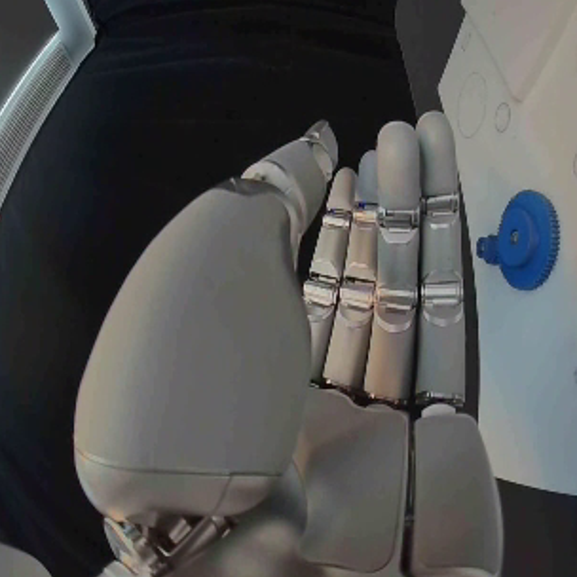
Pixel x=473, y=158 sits 22.1cm from the camera.
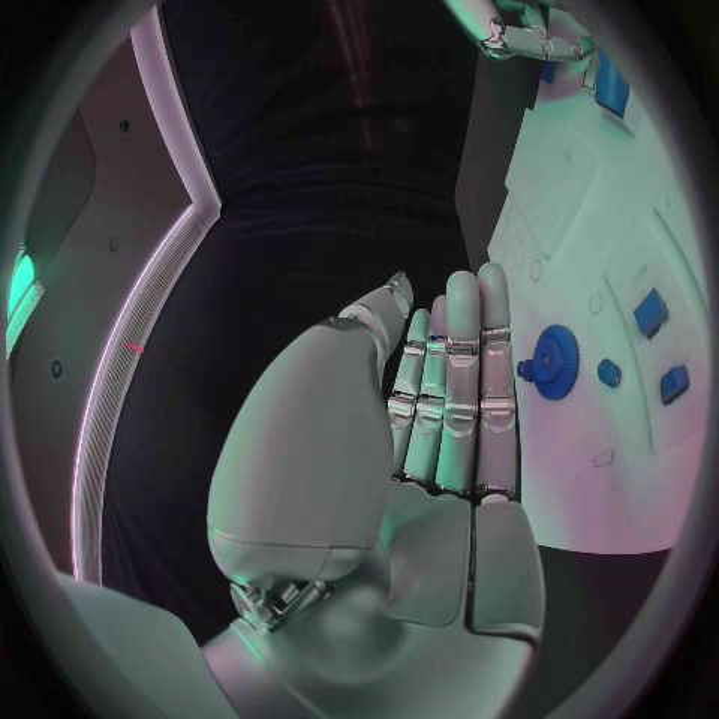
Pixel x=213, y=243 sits 103.8cm from the camera.
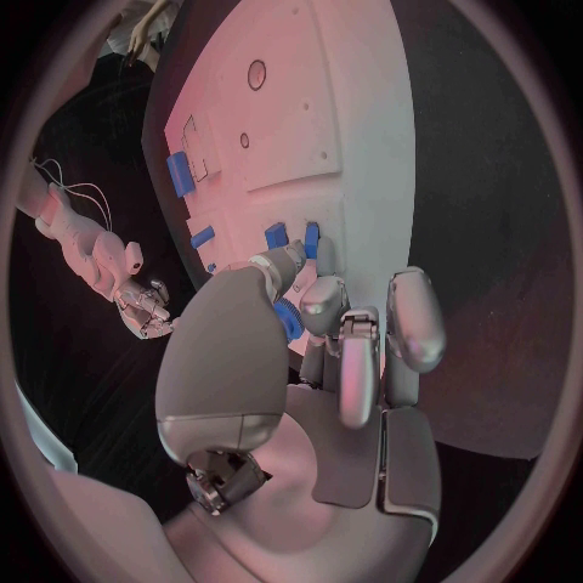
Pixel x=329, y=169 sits 10.3cm from the camera.
